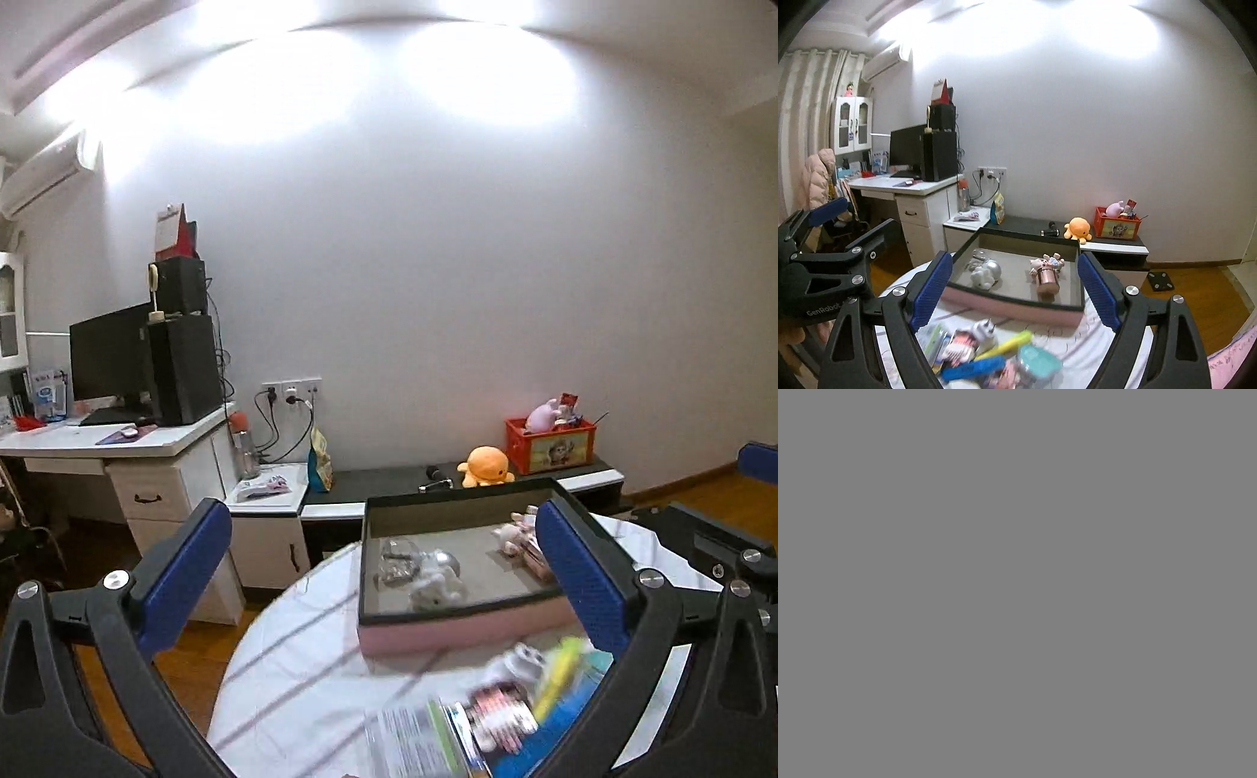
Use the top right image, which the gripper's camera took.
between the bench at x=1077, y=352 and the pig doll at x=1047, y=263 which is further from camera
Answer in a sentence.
It would be the pig doll.

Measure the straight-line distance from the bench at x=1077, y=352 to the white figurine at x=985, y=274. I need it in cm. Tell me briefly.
Roughly 23.0 centimeters in a straight line.

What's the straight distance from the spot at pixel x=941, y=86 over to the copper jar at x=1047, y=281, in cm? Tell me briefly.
Best guess: 142.5 centimeters.

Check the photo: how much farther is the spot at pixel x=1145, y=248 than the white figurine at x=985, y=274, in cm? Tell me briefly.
65.6 centimeters.

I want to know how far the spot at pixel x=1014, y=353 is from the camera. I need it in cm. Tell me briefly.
Depth: 21.9 centimeters.

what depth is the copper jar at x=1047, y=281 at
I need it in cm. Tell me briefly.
Maybe 33.1 centimeters.

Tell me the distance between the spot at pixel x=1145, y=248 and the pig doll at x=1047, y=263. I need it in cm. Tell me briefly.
Somewhere around 103.9 centimeters.

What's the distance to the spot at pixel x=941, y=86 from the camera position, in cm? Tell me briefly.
Looks like 109.6 centimeters.

